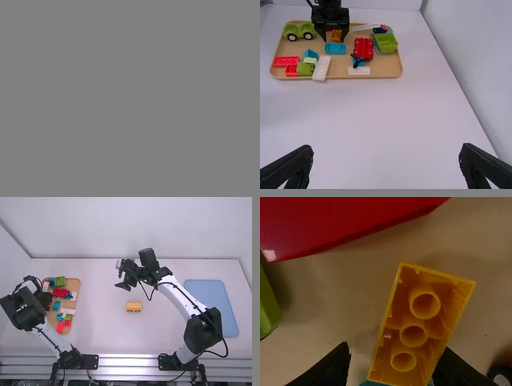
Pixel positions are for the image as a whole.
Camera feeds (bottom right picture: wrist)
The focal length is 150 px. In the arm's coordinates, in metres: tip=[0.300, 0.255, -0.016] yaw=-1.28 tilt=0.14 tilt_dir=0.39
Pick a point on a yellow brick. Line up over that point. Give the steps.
Yellow brick: at (414, 337)
Going straight down, the gripper lands at: (390, 348)
Gap right in the picture ≈ 0.012 m
Gap up in the picture ≈ 0.017 m
Picture right, in the arm's axes = (cos(yaw), sin(yaw)) = (cos(-1.28), sin(-1.28)) = (0.287, -0.958)
Picture up, in the arm's axes = (-sin(yaw), cos(yaw)) = (0.958, 0.287)
Move = gap right × picture right + gap up × picture up = 0.012 × (0.287, -0.958) + 0.017 × (0.958, 0.287) = (0.020, -0.007) m
Goal = tip + move = (0.300, 0.255) + (0.020, -0.007) = (0.320, 0.248) m
Length of the move = √(0.020² + (-0.007)²) = 0.021 m
Lined up to begin with (within 0.02 m)? 0.021 ≥ 0.02, so no
